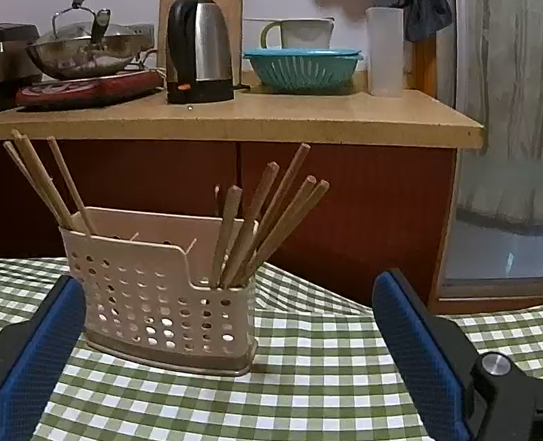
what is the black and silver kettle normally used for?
boiling water
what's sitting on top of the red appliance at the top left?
a metal pan with a lid
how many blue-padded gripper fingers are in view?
two
Pick the farther one: the wooden counter @ [211, 120] or the kettle @ [199, 50].
kettle
